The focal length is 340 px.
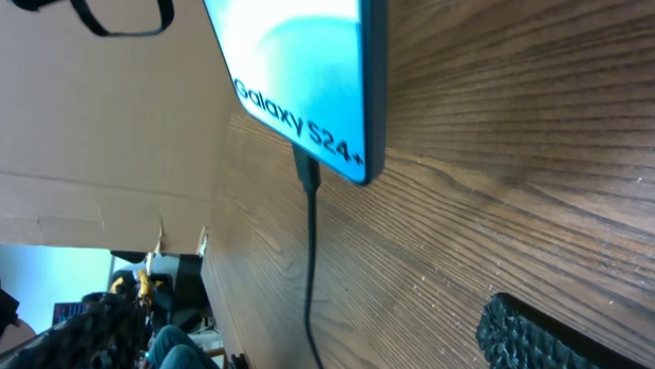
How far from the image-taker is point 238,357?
53.3cm

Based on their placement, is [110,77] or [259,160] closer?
[259,160]

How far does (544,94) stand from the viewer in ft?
0.633

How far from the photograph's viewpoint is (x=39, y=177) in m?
0.688

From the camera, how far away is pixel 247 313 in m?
0.553

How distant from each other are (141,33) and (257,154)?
1.251ft

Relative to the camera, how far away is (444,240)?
239 mm

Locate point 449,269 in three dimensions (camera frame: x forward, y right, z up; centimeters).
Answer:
(23.2, 8.2, -5.7)

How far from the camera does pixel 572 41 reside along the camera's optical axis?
0.605 ft

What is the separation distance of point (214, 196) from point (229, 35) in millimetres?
785

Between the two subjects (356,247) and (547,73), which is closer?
(547,73)

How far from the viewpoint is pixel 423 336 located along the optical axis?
9.55 inches

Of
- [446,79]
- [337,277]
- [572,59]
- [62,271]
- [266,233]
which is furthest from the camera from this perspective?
[62,271]

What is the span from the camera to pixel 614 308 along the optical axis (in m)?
0.154

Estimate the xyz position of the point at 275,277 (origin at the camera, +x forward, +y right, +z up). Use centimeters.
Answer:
(47.6, -7.3, -12.9)

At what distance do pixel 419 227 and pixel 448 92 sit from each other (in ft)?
0.337

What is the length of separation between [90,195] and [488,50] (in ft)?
2.685

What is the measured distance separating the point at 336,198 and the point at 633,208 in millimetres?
247

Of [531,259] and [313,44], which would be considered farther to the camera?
[531,259]

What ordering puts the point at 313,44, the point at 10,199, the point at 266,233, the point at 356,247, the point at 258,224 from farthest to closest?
the point at 10,199, the point at 258,224, the point at 266,233, the point at 356,247, the point at 313,44

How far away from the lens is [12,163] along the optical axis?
0.662 meters

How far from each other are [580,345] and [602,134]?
0.469ft

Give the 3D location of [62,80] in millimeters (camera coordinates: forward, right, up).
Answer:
(670, -529, 207)
